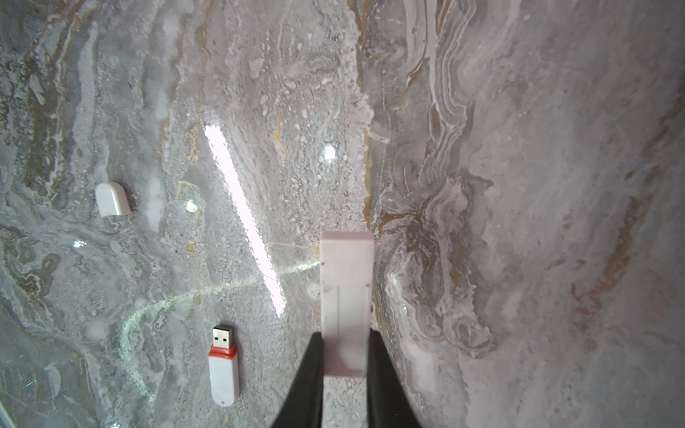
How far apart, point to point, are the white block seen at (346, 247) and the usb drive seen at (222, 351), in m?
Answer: About 0.129 m.
